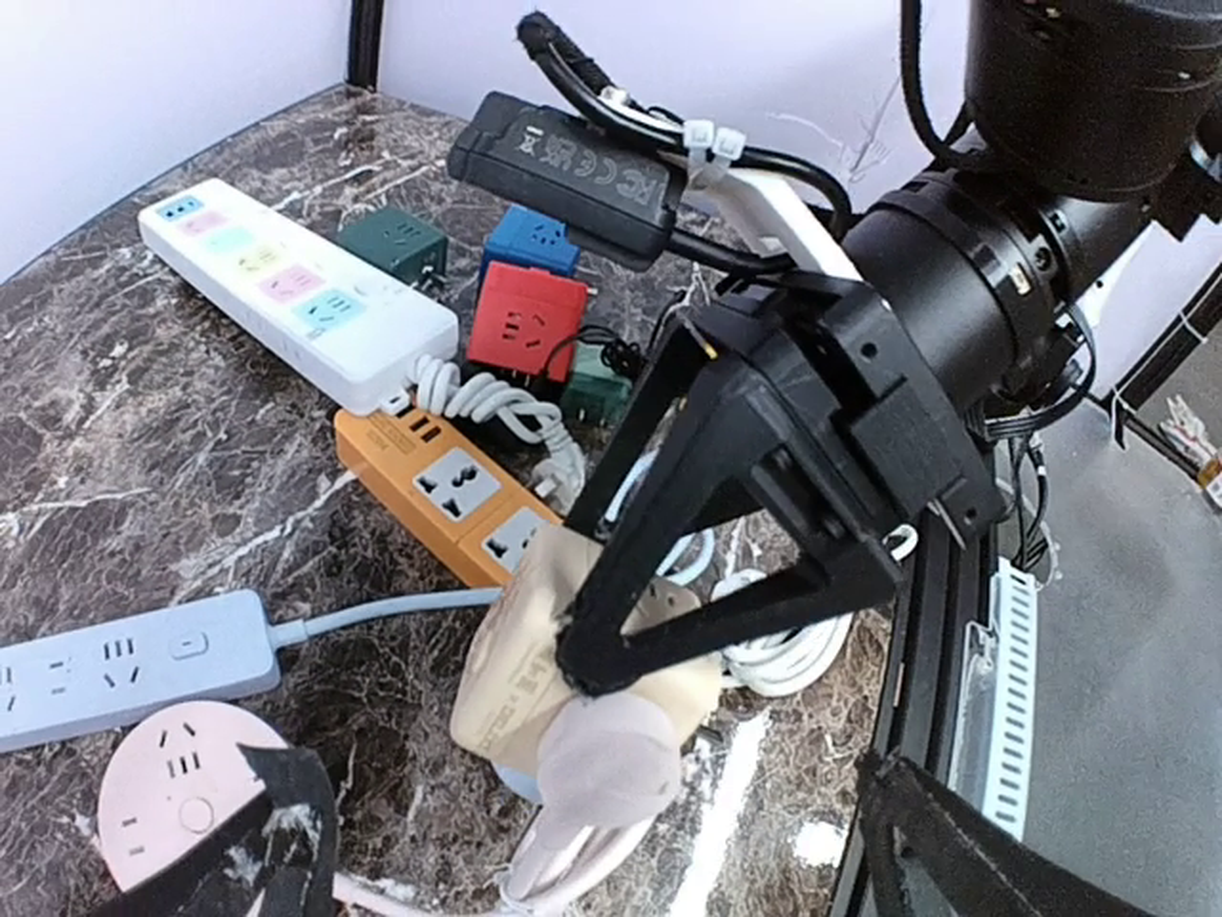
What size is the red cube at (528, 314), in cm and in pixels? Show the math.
Real size ≈ 5.9 cm
Opposite edges: (515, 369), (540, 269)
Apparent size = √((540 − 515)² + (369 − 269)²) = 103 px
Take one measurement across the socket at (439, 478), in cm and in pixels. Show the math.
Real size ≈ 5.5 cm
Opposite edges: (401, 522), (470, 443)
Apparent size = √((470 − 401)² + (522 − 443)²) = 105 px
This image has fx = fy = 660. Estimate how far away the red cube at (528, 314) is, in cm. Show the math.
Distance from the camera = focal length × real size ÷ apparent size = 660 × 5.9 ÷ 103 = 37.8 cm
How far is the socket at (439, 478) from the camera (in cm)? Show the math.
Distance from the camera = focal length × real size ÷ apparent size = 660 × 5.5 ÷ 105 = 34.6 cm
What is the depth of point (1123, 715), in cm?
35.9
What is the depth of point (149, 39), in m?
0.41
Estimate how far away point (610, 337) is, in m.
0.39
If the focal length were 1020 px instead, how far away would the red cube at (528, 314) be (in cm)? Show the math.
Distance from the camera = focal length × real size ÷ apparent size = 1020 × 5.9 ÷ 103 = 58.4 cm
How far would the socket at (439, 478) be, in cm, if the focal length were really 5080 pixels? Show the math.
Distance from the camera = focal length × real size ÷ apparent size = 5080 × 5.5 ÷ 105 = 266.1 cm
